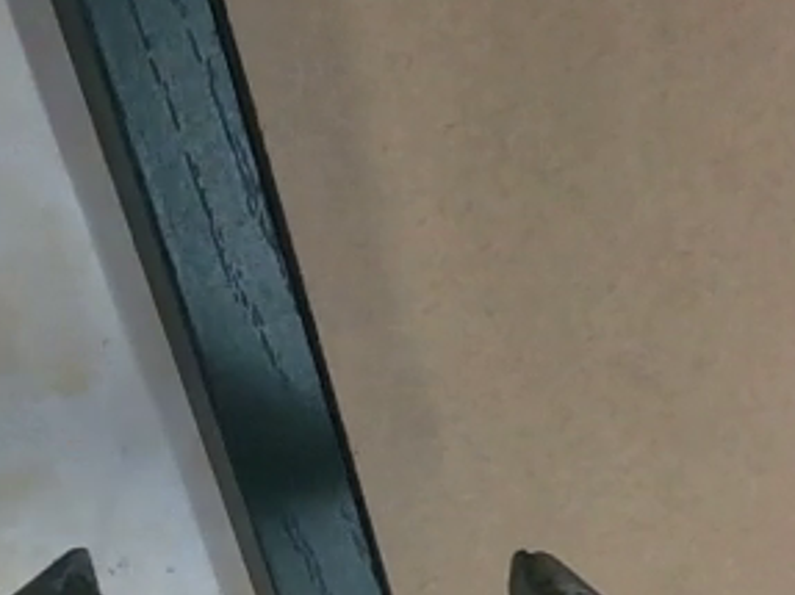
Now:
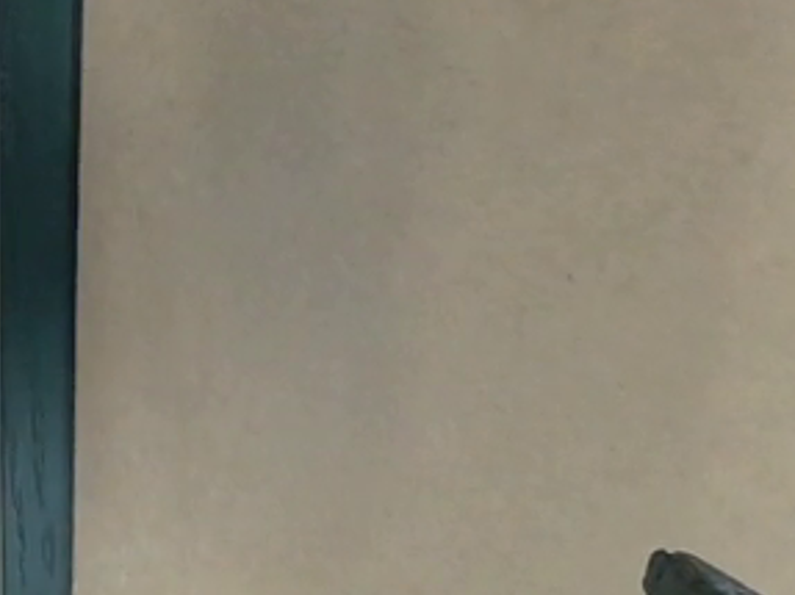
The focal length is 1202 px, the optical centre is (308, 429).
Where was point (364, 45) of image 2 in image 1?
out of view
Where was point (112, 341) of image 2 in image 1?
out of view
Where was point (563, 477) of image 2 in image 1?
out of view
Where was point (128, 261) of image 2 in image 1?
out of view
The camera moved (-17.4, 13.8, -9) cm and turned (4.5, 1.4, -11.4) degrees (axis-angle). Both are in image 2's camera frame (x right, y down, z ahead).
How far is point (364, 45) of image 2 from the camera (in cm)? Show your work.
Same point in image 1: out of view, so can't triangulate
Estimated depth ~ 22.4 cm
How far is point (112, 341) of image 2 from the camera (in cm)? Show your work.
Same point in image 1: out of view, so can't triangulate
Estimated depth ~ 22.5 cm
